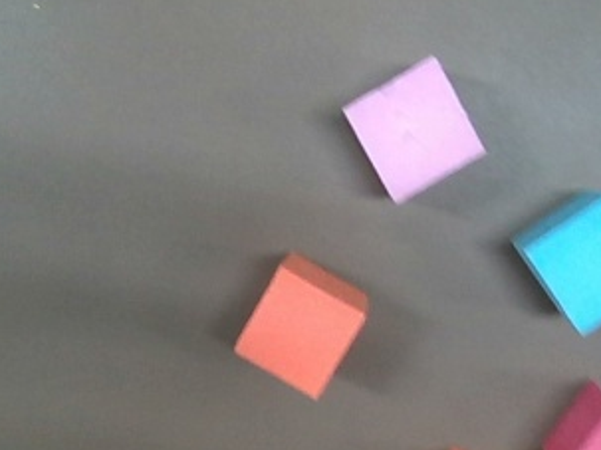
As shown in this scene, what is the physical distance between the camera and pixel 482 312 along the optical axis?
1.659 ft

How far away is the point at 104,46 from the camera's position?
52.0 cm

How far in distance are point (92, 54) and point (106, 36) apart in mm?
15

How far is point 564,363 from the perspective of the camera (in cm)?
50.1

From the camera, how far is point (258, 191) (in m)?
0.52

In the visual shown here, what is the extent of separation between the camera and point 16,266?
54.0 cm

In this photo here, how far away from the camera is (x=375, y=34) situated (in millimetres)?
499

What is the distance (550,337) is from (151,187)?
0.935 feet

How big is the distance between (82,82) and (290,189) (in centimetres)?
15.2

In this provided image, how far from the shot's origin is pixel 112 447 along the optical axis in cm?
54.6

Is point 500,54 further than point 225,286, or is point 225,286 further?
point 225,286

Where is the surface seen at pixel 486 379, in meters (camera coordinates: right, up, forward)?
(0.127, -0.106, 0.509)

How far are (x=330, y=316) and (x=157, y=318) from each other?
13.9cm

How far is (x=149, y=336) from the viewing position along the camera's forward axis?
0.54m

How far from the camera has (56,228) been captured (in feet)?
1.75

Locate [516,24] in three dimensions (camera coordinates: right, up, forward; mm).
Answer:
(135, 124, 487)

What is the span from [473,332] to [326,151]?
0.15 meters

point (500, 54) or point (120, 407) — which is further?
point (120, 407)

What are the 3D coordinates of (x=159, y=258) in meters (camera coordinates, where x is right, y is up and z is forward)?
(-0.095, -0.024, 0.529)

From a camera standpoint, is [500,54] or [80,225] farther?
[80,225]

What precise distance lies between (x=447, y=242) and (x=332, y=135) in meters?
0.10
